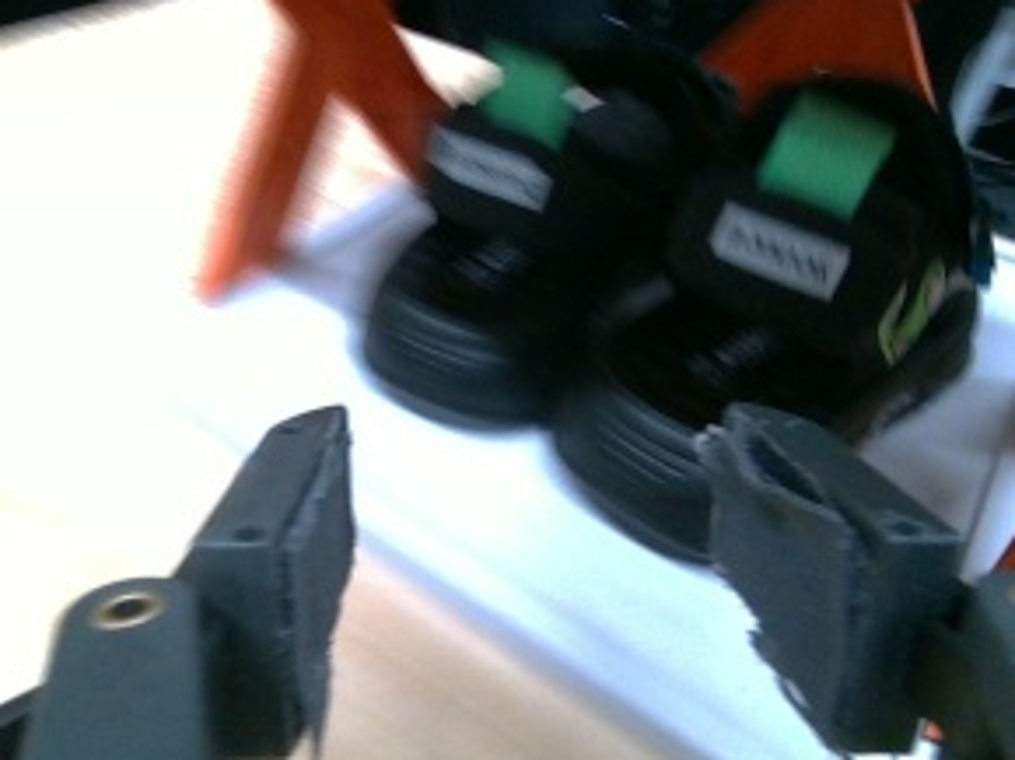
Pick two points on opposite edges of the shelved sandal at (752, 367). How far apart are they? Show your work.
Real size ≈ 12.1 cm
Endpoints: (619, 526), (951, 132)
Apparent size = √((951 - 619)² + (526 - 132)²) = 515 px
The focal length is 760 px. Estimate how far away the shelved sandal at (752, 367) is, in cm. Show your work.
Depth = focal length × real size / apparent size = 760 × 12.1 / 515 = 17.9 cm
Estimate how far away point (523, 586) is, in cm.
18.0
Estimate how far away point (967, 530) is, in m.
0.197
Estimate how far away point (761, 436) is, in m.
0.090
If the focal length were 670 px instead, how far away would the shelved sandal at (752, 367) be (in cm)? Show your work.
Depth = focal length × real size / apparent size = 670 × 12.1 / 515 = 15.7 cm
